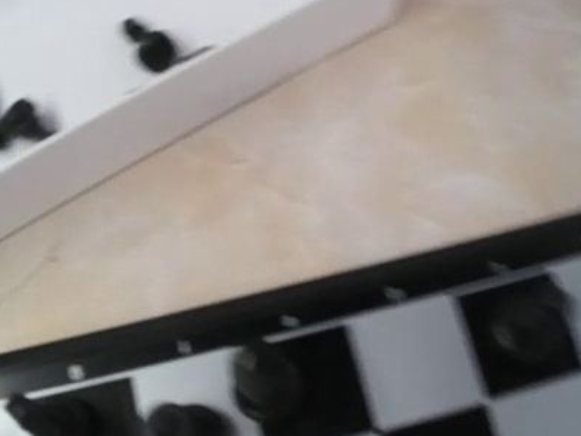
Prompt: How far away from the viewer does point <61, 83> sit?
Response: around 26.1 centimeters

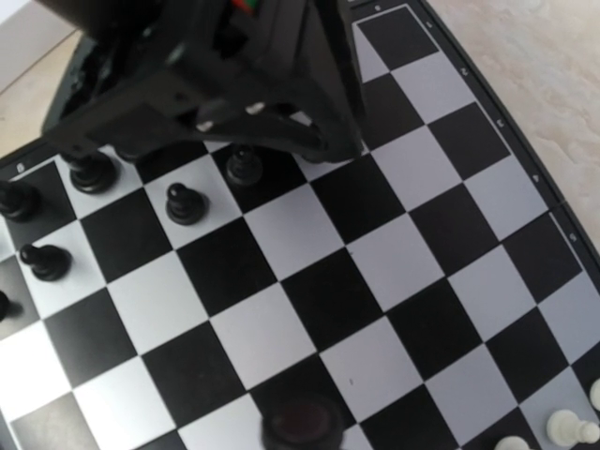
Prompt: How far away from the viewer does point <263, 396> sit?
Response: around 18.0 centimeters

